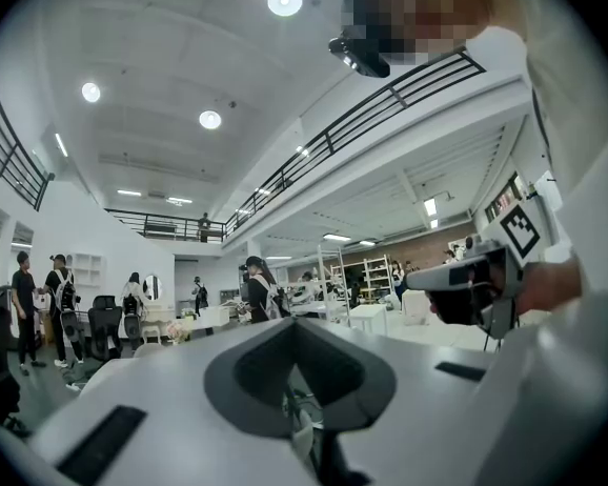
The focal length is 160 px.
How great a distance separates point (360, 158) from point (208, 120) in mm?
3544

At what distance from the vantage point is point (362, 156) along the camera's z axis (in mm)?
1783

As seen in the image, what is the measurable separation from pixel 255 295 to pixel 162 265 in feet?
10.174

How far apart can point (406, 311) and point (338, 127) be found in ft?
13.629

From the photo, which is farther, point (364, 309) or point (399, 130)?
point (364, 309)

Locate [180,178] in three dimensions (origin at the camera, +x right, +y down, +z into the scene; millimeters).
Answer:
(-5355, -2822, 5481)

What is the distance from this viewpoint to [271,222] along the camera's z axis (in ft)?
10.314

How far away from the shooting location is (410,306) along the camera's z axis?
3162 millimetres

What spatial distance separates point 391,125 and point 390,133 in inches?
3.85

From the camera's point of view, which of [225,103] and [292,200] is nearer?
[292,200]

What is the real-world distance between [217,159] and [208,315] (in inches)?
229.30

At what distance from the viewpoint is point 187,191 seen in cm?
641.1

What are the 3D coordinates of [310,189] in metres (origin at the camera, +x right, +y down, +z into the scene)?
(0.110, -0.832, 2.395)

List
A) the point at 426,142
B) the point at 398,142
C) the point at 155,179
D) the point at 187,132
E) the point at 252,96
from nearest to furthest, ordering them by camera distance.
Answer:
the point at 426,142, the point at 398,142, the point at 252,96, the point at 187,132, the point at 155,179

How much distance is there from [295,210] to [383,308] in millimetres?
2461

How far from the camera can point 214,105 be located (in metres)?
3.160

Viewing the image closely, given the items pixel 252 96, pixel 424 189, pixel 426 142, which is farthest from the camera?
pixel 252 96

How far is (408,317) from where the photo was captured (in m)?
3.206

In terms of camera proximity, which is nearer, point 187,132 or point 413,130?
point 413,130

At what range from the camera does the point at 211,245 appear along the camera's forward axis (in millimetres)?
5232

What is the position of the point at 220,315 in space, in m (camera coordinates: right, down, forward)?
(-1.051, 0.921, 1.757)

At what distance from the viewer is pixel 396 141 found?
58.10 inches

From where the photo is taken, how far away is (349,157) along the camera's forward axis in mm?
1821
